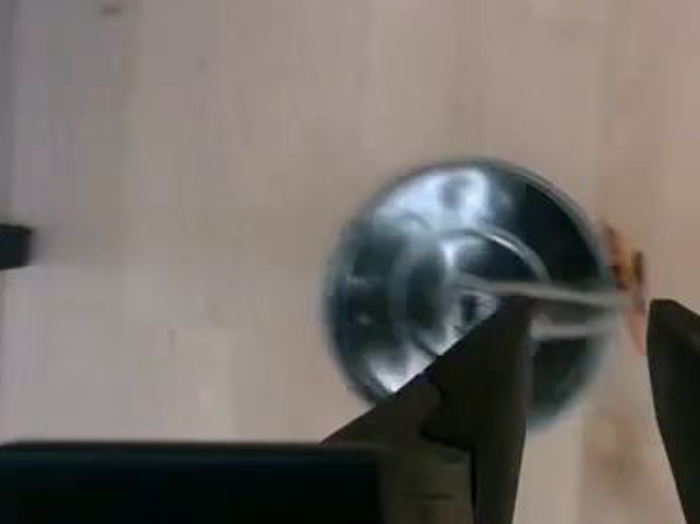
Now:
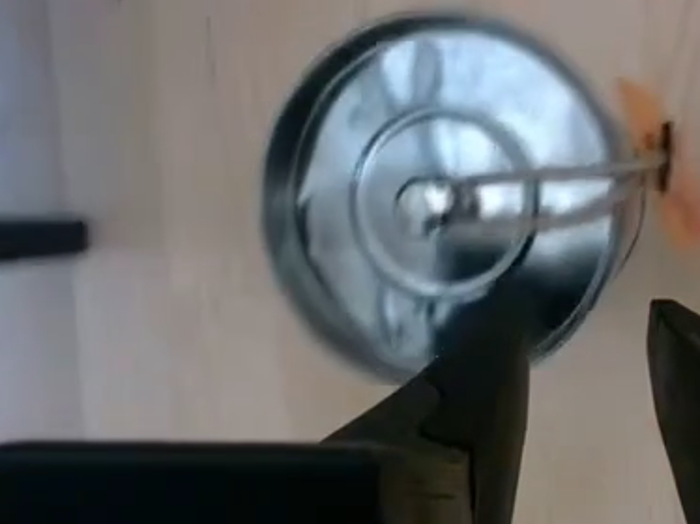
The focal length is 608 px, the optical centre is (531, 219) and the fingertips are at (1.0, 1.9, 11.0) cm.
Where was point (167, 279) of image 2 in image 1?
[116, 297]
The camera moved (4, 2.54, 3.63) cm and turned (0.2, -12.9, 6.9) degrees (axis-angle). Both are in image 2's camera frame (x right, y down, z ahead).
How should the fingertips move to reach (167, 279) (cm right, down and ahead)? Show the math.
Same point in image 1: (116, 297)
Lens distortion: small
Without the rotation = (116, 297) rotated by (-0.2, 12.9, -6.9) degrees = (303, 327)
Parallax in x = 303 − 167 = 136 px
Pixels from centre = 303 − 531 = -228 px
Depth = (focal length × move right − pixels from centre × move ahead) ÷ parallax = (608 × 4 − (-228) × 3.63) ÷ 136 = (2432 − (-827.64)) ÷ 136 = 3259.64 ÷ 136 = 24.0 cm
Right of the camera = (x − centre x) × depth ÷ focal length = (167 − 531) × 24.0 ÷ 608 = -14.4 cm
Down from the camera = (y − centre y) × depth ÷ focal length = (279 − 219) × 24.0 ÷ 608 = 2.4 cm
From the fingertips = (right, down, depth) − fingertips = (-14.4, 2.4, 24.0) − (1.0, 1.9, 11.0) = (-15.4, 0.5, 13.0) cm
Between the fingers? no
